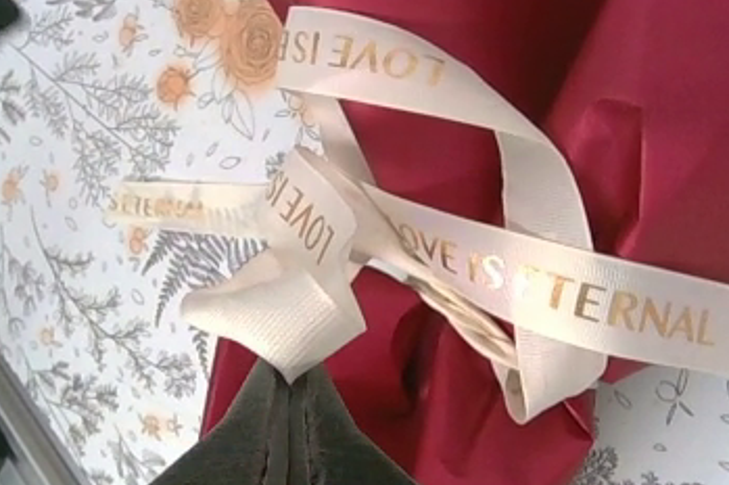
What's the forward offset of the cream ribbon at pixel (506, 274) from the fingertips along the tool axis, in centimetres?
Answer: The cream ribbon at pixel (506, 274): 6.3 centimetres.
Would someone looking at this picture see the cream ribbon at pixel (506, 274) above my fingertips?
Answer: Yes.
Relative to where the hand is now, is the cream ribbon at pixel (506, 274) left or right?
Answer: Looks like right.
